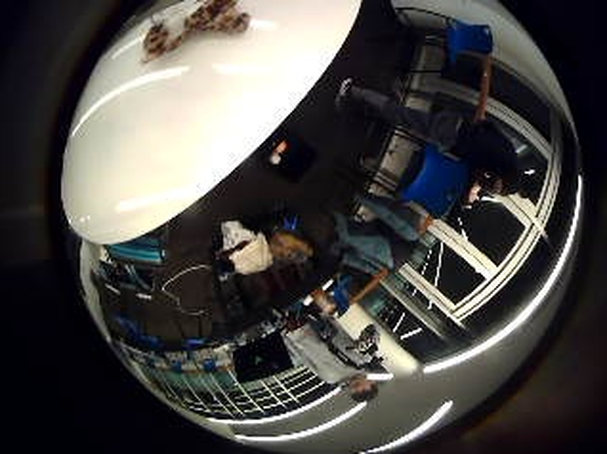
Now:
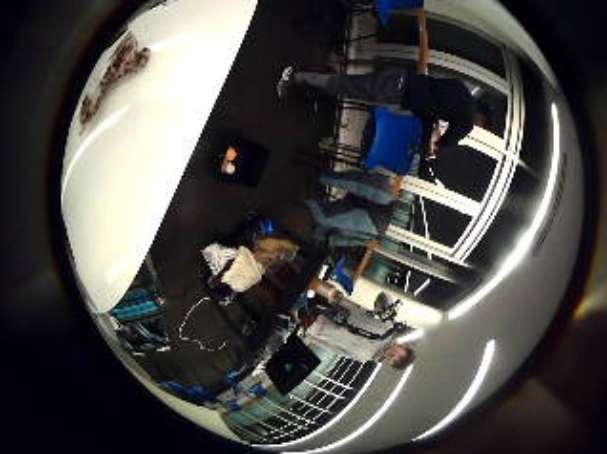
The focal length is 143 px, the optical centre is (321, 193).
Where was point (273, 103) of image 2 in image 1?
[332, 112]
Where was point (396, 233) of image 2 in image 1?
[406, 272]
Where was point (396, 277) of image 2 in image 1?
[389, 315]
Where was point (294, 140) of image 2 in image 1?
[341, 151]
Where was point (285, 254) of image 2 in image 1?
[296, 255]
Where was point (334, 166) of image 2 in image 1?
[370, 188]
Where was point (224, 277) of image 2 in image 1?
[232, 255]
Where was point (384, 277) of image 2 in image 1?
[377, 311]
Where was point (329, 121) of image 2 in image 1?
[377, 142]
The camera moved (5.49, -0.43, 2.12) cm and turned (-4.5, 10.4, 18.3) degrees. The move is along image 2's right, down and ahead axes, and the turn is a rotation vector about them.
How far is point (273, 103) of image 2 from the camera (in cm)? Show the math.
In image 1: (332, 112)
Lens distortion: too large to triangulate
Estimated depth ≈ 108.5 cm
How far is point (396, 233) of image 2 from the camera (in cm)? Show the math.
In image 1: (406, 272)
Lens distortion: too large to triangulate
Estimated depth ≈ 244.6 cm
